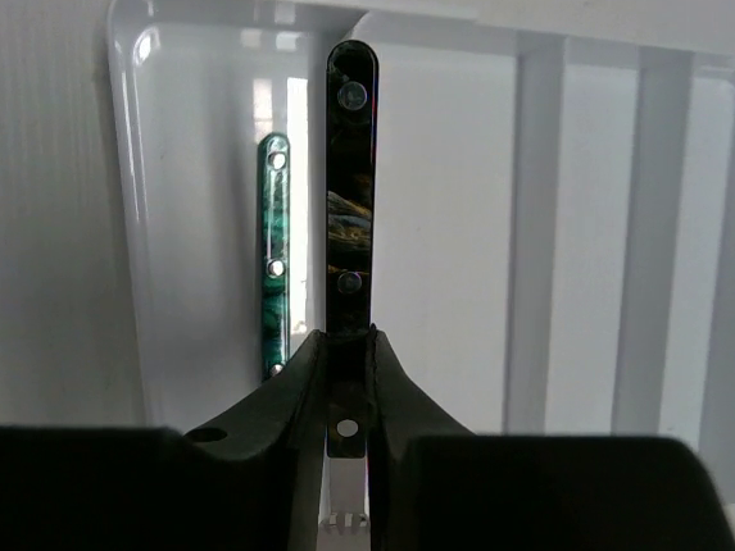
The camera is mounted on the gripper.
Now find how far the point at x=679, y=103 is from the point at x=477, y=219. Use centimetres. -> about 12.4 cm
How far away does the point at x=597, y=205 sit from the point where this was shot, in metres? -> about 0.280 m
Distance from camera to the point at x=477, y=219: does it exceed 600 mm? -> no
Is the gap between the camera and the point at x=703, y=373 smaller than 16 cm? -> no
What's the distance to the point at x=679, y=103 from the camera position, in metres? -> about 0.261 m
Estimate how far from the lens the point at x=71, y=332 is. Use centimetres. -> about 20.7 cm
